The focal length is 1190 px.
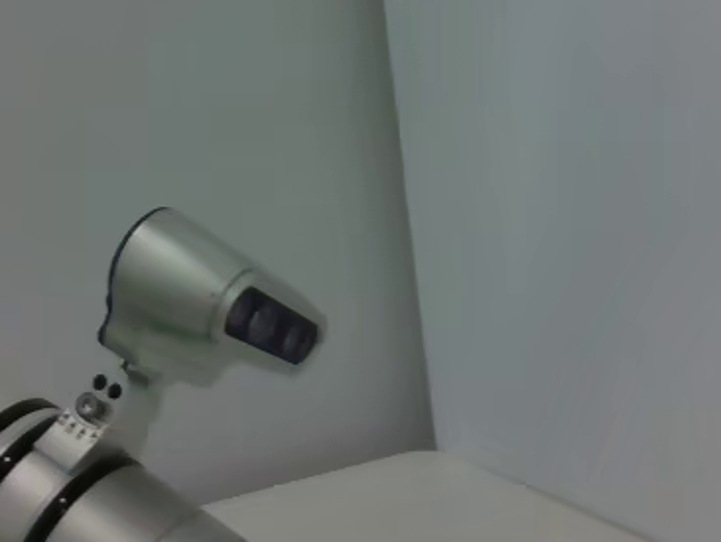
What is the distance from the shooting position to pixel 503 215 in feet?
2.539

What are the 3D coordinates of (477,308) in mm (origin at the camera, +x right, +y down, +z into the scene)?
(80, 25, 826)

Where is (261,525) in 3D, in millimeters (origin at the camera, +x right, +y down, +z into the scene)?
(-67, 169, 804)

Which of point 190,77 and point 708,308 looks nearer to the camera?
point 708,308

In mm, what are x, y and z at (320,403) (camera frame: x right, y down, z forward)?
(-30, 98, 889)

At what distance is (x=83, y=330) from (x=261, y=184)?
16.0cm

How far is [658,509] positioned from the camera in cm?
70.1

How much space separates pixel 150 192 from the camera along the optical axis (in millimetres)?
805

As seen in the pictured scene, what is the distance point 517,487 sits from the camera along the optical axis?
837 millimetres

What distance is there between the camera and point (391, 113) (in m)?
0.880

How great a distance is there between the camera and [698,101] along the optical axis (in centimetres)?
60.2

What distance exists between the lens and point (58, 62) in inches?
30.06

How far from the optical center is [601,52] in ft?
2.157

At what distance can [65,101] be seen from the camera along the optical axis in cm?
76.9

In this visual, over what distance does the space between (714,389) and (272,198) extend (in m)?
0.340

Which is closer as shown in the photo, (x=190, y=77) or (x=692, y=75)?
(x=692, y=75)

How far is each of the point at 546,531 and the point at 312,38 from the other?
36.8 centimetres

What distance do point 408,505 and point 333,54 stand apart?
0.319m

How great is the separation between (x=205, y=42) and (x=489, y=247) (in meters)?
0.238

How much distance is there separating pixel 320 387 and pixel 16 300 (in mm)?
235
